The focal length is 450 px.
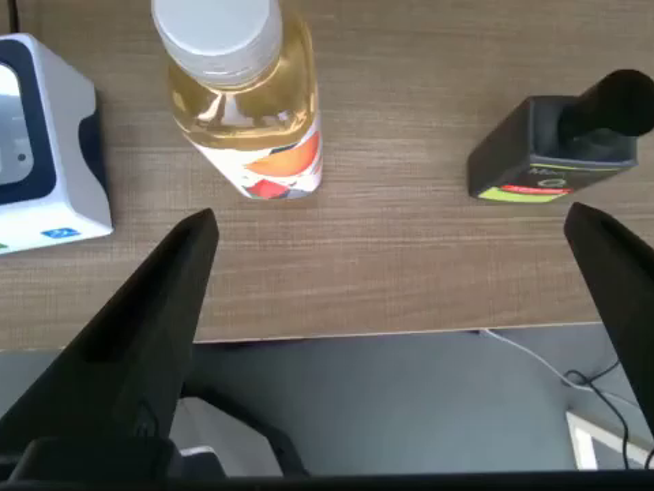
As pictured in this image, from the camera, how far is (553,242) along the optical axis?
0.373 m

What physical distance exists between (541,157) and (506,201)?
0.328 feet

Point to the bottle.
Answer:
(240, 94)

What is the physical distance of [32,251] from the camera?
35.2 centimetres

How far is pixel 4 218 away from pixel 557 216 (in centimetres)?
40.8

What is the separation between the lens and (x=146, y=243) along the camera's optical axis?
0.355 m

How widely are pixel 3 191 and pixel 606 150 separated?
36.6 cm

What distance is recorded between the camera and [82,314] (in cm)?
34.7

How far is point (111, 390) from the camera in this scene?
0.074 meters

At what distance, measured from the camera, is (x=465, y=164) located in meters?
0.378

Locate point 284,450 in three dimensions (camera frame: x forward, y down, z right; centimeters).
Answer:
(96.6, 44.3, -9.2)

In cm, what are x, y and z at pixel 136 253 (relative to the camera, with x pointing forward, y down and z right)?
(35.4, 0.6, -14.7)

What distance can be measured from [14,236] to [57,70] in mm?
116

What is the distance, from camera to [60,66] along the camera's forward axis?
0.308 meters

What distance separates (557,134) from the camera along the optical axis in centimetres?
27.6
